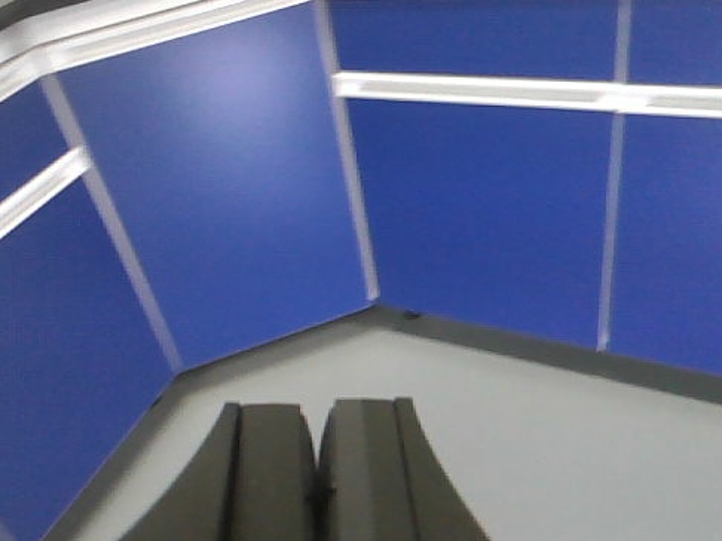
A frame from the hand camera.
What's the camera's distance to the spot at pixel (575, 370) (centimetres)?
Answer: 127.4
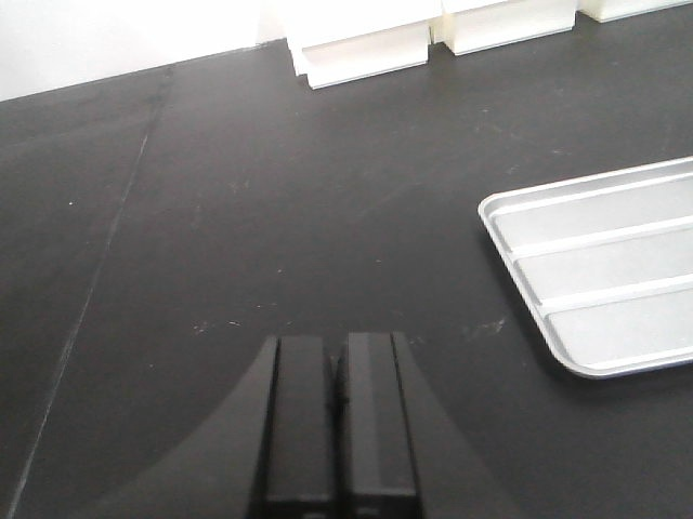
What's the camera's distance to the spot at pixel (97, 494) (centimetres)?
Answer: 24.5
